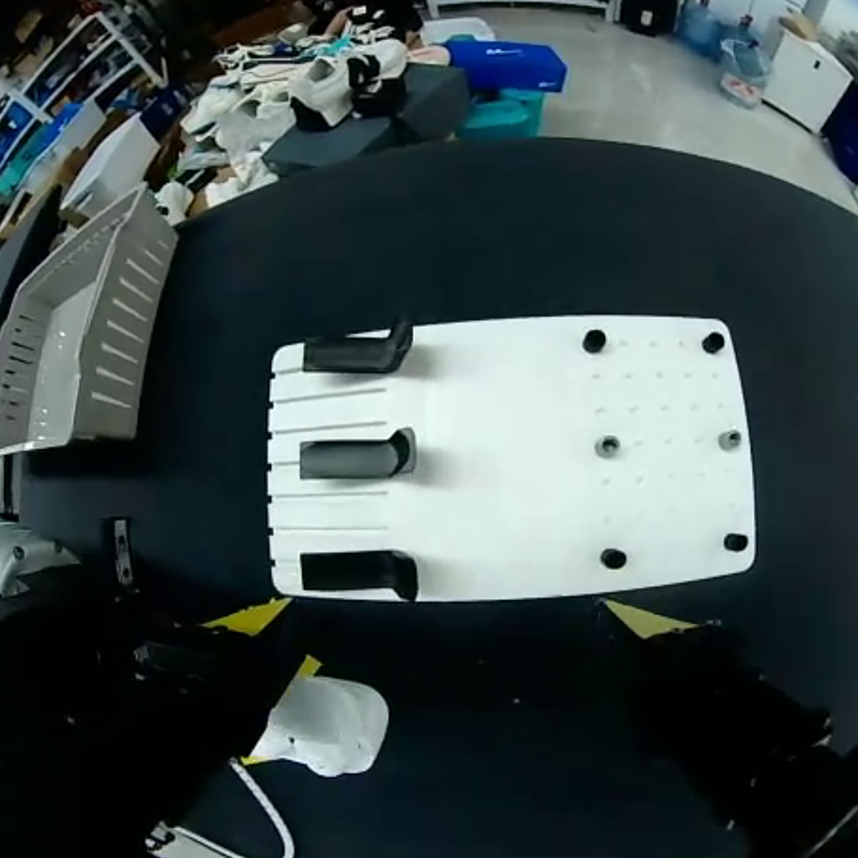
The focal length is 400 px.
Not the length, the width: how wide is the white board @ (x=593, y=498) (cm)? 15.8 centimeters.
hey which is further back, the white earbud case @ (x=323, y=725) or the white board @ (x=593, y=498) The white board.
